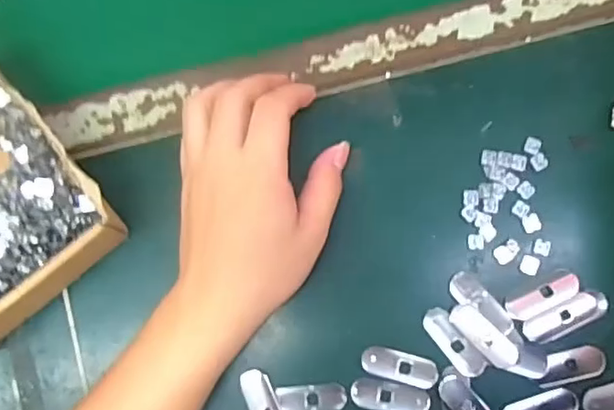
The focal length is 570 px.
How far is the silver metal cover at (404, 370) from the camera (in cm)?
37.5
